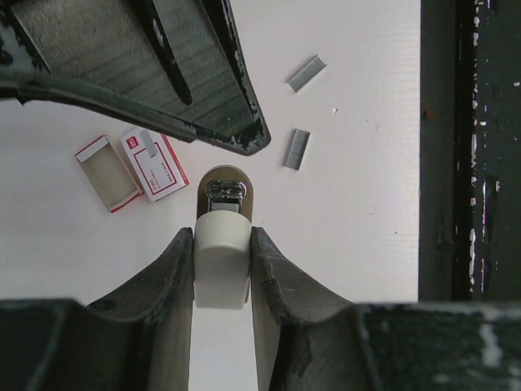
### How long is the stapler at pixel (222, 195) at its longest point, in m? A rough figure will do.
0.07

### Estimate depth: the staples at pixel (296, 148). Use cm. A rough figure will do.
32

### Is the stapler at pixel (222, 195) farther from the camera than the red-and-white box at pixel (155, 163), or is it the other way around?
red-and-white box

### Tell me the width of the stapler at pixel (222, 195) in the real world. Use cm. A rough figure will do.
2

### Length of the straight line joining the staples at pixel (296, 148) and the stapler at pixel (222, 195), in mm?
173

